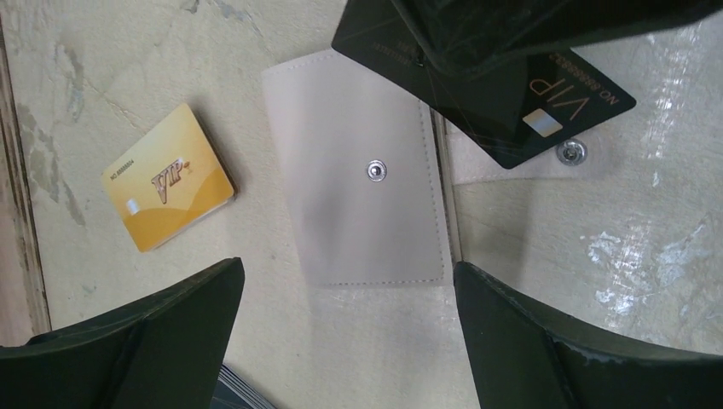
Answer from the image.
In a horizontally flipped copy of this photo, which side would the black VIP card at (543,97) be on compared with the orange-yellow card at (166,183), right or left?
left

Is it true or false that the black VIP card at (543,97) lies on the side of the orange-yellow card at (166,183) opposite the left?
true

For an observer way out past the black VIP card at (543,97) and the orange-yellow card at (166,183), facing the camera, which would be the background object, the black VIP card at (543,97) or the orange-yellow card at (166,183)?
the black VIP card

